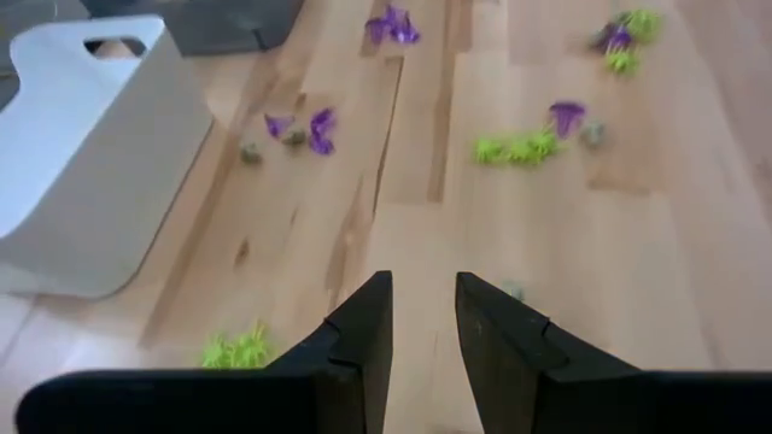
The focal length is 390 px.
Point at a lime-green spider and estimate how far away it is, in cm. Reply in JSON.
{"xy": [623, 60], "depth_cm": 28.7}
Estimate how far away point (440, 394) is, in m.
0.19
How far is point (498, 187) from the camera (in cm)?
25.0
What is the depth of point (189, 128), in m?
0.30
